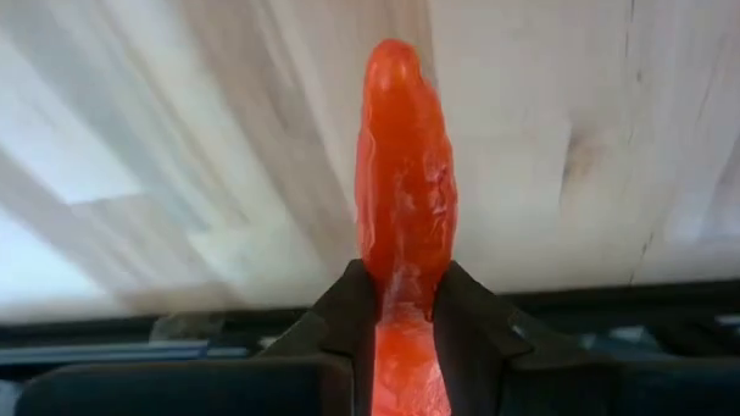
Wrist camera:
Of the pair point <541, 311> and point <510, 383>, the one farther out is point <541, 311>.
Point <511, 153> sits 0.150 m from the camera.
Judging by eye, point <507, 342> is 0.064 m from the camera.
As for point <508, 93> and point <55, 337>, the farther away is point <55, 337>.
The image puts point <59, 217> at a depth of 0.192 m.
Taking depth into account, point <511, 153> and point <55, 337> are 0.330 m apart.
